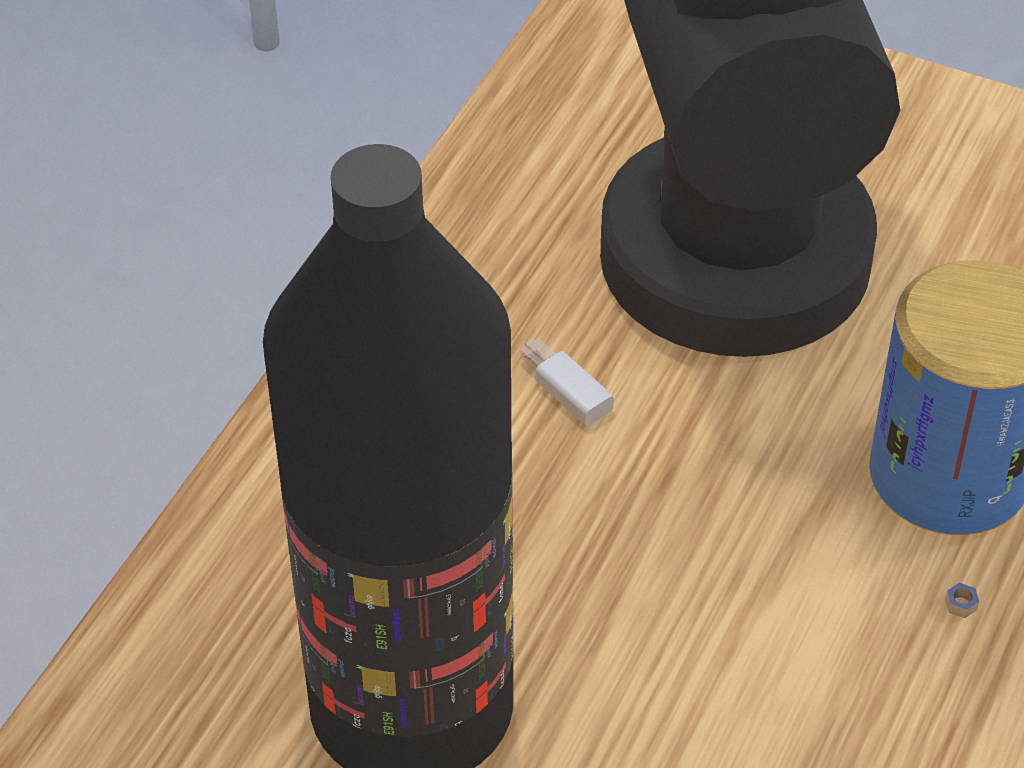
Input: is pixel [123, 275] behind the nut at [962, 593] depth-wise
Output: yes
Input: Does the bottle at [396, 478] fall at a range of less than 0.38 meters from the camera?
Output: no
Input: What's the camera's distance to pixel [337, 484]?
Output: 0.822 meters
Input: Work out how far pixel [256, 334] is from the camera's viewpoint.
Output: 2.251 meters
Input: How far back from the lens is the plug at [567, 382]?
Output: 1.101 meters
